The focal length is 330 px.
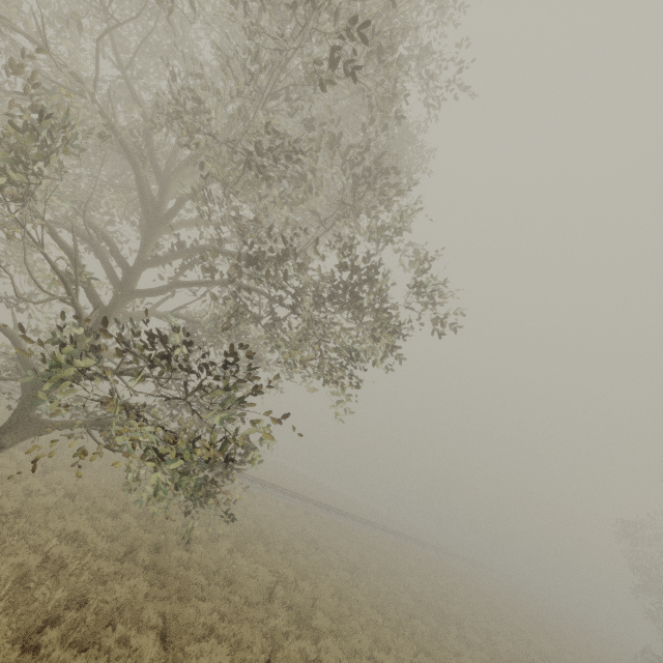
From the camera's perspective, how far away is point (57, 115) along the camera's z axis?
541 cm

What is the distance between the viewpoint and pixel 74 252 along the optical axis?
7.73 meters

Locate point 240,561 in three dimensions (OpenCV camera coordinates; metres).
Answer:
(-3.29, 8.35, 12.02)

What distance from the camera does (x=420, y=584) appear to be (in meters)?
22.2

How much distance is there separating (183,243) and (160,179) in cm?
184

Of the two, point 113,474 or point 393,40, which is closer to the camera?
point 393,40

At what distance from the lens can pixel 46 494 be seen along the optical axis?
1077 centimetres

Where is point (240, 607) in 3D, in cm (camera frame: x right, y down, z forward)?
(-268, 817, 980)

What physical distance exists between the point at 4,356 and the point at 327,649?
12.2 m

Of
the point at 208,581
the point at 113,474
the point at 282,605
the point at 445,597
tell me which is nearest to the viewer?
the point at 208,581

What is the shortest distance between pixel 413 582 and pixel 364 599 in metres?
9.05

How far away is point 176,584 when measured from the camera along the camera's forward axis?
870 cm

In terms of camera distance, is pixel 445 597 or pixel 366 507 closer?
pixel 445 597

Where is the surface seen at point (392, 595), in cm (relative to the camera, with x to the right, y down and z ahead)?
(292, 1270, 1597)

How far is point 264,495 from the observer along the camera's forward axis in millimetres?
24672

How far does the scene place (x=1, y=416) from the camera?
14969 mm

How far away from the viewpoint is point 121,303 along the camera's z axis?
8.95 metres

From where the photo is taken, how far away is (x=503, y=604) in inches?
1133

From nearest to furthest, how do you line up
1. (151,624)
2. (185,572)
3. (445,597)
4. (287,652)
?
1. (151,624)
2. (287,652)
3. (185,572)
4. (445,597)
